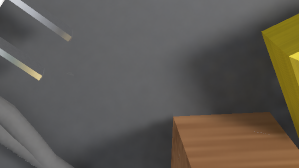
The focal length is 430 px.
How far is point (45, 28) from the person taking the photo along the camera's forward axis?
0.380ft

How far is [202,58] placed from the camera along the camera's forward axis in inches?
4.94

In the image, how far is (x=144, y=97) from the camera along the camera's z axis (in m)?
0.128

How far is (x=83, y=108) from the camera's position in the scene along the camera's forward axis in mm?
127

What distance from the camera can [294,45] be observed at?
10.9cm

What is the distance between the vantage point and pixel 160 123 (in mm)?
133

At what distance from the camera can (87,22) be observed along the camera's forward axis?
0.117 m

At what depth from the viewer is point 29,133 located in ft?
0.401
